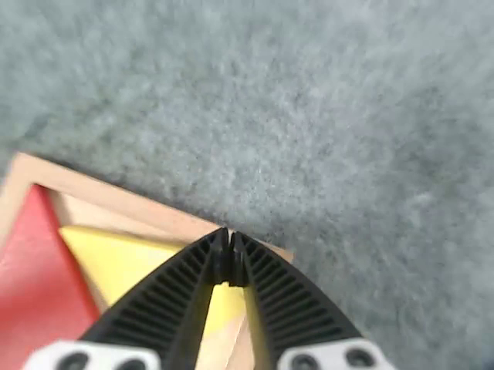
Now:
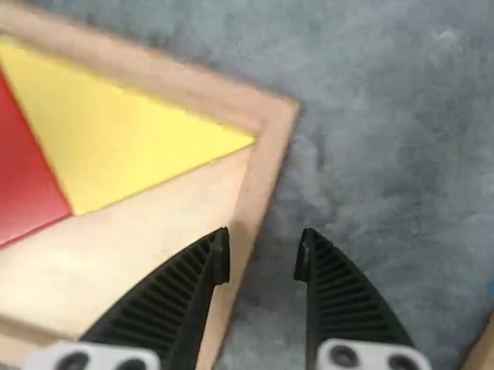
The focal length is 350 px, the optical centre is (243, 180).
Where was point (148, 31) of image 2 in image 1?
[169, 183]
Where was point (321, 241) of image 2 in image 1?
on the gripper
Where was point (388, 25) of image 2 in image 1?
[371, 180]
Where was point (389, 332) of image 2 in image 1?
on the gripper
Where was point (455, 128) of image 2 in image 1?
[429, 269]
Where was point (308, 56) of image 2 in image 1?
[303, 205]
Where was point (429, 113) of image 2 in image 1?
[407, 256]
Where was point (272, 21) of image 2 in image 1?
[273, 176]
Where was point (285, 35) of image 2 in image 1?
[284, 187]
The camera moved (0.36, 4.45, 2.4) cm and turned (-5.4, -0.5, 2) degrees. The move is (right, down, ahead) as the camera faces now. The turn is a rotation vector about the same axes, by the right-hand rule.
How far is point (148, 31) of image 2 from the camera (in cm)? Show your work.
In image 1: (169, 183)
Lens distortion: small
Corrected for the turn = (169, 183) rotated by (5.4, 0.5, -2) degrees = (172, 153)
Parallax in y = 153 - 31 = 122 px
Pixels from centre = 153 - 180 = -27 px
Depth = (focal length * move down - pixels from centre * move ahead) / parallax = (350 * 4.45 - (-27) * 2.4) / 122 = (1557.5 - (-64.8)) / 122 = 1622.3 / 122 = 13.3 cm
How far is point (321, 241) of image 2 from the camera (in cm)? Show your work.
In image 1: it moves with the camera, so can't triangulate
Depth by eye: about 11.4 cm
